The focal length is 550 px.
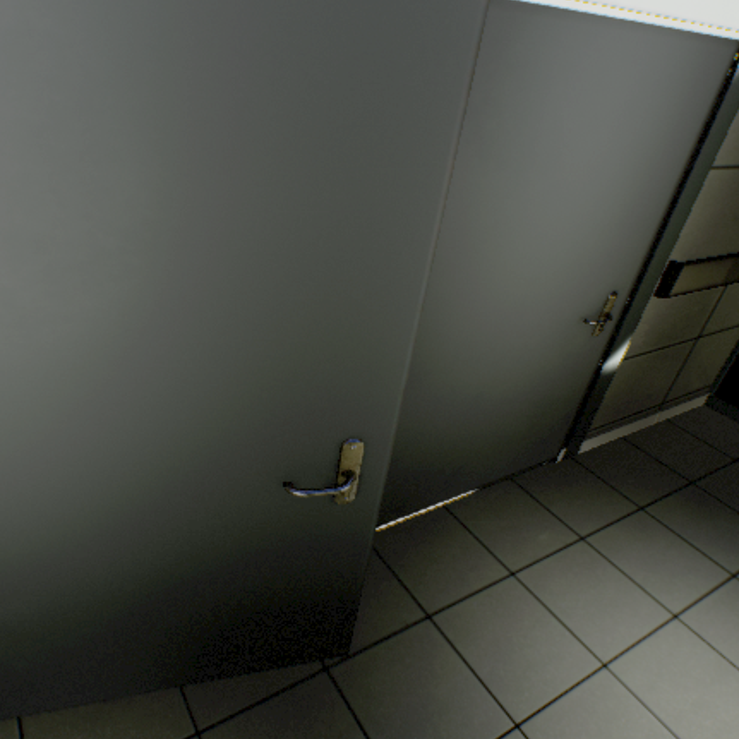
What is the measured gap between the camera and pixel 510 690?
6.62ft

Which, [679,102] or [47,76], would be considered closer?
[47,76]

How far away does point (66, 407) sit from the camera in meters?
1.13

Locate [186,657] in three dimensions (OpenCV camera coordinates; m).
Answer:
(-0.62, 0.97, 1.71)

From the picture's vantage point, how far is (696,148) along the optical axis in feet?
8.28

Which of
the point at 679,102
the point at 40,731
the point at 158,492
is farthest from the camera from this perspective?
the point at 679,102

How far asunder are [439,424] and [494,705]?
3.66ft

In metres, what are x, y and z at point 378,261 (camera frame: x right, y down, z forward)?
(0.01, -0.22, 1.20)

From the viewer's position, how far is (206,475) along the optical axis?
53.1 inches

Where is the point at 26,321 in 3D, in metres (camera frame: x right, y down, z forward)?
(-0.67, -0.09, 1.02)

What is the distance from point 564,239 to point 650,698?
1.81 metres

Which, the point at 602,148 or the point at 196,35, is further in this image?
the point at 602,148

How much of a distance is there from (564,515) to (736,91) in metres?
1.98

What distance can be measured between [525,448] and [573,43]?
187cm

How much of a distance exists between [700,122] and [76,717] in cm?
323

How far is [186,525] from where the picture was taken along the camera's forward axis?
141 centimetres

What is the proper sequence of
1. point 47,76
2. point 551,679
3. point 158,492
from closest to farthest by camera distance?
point 47,76 → point 158,492 → point 551,679

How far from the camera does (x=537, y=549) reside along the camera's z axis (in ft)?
8.79

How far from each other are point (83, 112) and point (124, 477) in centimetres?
79

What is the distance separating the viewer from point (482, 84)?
5.63ft

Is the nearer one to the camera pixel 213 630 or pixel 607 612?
pixel 213 630

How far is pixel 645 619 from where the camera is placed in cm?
241

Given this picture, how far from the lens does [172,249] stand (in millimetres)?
1047
